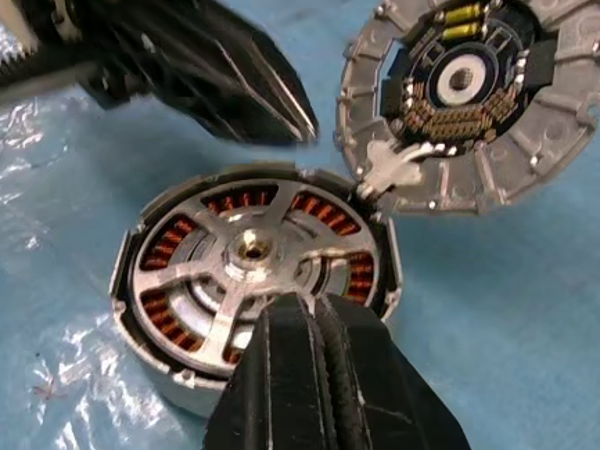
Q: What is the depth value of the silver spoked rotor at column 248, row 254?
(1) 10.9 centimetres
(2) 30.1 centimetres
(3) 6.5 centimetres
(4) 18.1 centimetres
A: (4) 18.1 centimetres
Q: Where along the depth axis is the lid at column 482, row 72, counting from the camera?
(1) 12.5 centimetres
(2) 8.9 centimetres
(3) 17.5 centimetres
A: (3) 17.5 centimetres
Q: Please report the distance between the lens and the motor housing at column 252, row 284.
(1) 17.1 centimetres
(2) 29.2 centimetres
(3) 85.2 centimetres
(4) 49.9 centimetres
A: (1) 17.1 centimetres
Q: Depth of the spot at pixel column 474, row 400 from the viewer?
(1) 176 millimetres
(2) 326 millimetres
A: (1) 176 millimetres
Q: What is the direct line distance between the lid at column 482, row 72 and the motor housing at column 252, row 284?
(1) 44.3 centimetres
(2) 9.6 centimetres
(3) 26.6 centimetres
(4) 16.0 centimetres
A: (2) 9.6 centimetres
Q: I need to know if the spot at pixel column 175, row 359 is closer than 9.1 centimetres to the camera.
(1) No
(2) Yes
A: (1) No
